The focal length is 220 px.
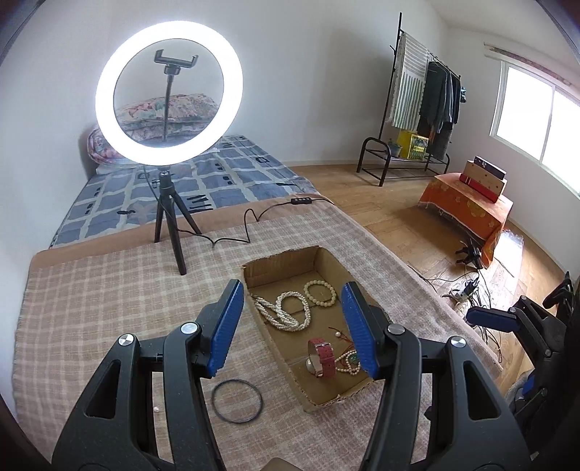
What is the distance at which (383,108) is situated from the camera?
6.602 feet

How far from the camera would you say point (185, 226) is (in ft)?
1.74

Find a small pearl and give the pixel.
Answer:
(157, 409)

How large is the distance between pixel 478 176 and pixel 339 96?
140.5 cm

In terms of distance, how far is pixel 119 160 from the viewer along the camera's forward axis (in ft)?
2.67

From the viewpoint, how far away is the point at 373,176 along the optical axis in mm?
1914

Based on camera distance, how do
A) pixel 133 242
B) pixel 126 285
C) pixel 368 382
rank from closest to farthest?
pixel 368 382, pixel 126 285, pixel 133 242

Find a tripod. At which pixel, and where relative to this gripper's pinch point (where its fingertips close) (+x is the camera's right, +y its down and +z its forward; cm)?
(173, 231), offset (-23.1, -2.9, 26.8)

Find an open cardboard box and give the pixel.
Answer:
[286, 268]

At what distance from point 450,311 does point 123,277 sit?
0.72 m

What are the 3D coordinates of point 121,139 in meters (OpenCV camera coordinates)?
(-0.280, -0.147, 0.270)

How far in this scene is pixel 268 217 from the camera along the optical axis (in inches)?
24.07

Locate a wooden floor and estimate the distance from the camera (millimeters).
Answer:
(417, 225), 1356 millimeters

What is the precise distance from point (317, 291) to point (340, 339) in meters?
0.11

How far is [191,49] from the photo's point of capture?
23.9 cm

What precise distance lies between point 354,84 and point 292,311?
82.26 inches

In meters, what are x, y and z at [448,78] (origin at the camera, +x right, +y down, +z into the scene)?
(1.573, -1.504, 1.423)

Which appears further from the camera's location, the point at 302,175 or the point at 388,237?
the point at 302,175

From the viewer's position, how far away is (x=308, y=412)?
227 millimetres

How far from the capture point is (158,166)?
13.27 inches

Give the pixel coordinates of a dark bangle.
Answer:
[236, 400]

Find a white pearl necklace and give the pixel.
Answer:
[286,315]

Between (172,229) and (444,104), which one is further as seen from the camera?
(444,104)
